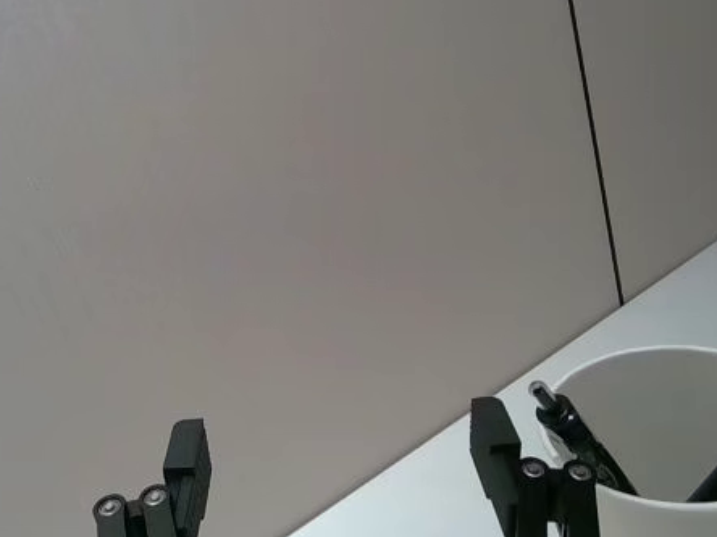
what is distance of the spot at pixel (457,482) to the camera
38.6 cm
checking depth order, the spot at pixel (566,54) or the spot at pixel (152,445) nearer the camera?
The spot at pixel (152,445)
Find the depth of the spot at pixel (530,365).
48.4 cm
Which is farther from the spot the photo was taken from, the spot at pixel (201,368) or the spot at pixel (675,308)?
The spot at pixel (675,308)
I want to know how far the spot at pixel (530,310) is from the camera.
47.4 cm
